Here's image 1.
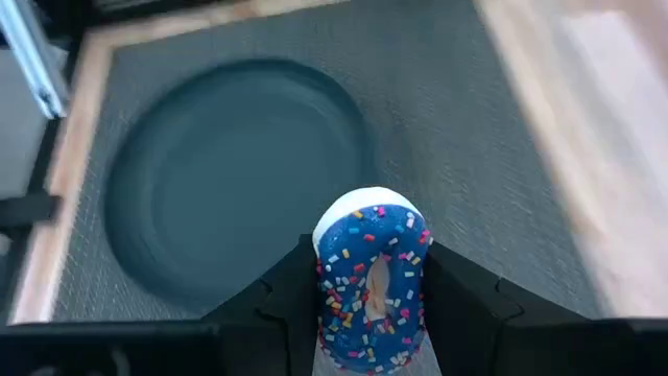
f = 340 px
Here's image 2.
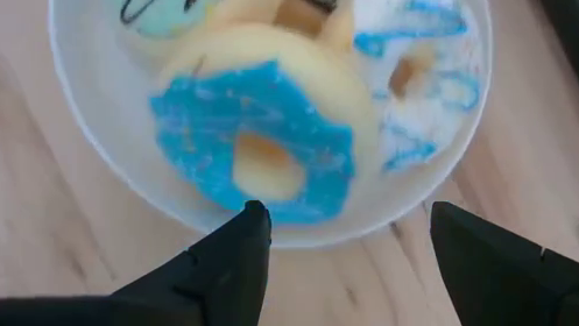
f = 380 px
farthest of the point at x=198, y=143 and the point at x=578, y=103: the point at x=578, y=103
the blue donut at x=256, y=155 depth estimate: 12.9 cm
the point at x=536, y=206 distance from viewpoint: 19.9 cm
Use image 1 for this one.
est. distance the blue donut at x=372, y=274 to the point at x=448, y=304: 2.0 cm
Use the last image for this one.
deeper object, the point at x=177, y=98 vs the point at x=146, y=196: the point at x=146, y=196
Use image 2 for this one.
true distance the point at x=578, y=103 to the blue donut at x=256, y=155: 19.6 cm
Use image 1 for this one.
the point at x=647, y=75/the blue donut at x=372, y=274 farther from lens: the point at x=647, y=75
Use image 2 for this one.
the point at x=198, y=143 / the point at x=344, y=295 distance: 10.2 cm
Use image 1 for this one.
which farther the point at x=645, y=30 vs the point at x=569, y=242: the point at x=645, y=30
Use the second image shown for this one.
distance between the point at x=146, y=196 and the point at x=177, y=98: 5.0 cm
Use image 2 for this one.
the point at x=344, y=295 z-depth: 18.0 cm
